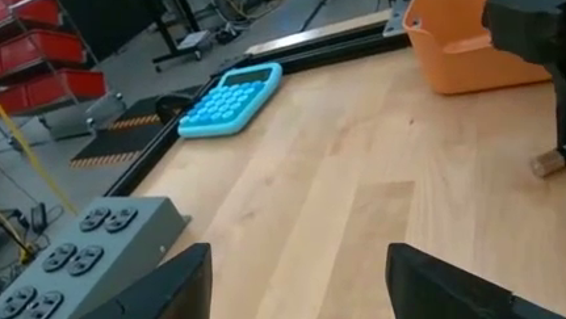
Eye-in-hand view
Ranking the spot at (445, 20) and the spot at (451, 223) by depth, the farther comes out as the spot at (445, 20).
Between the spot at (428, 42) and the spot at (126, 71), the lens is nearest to the spot at (428, 42).
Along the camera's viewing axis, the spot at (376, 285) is 0.281 meters out.
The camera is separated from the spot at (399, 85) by 0.510 meters.
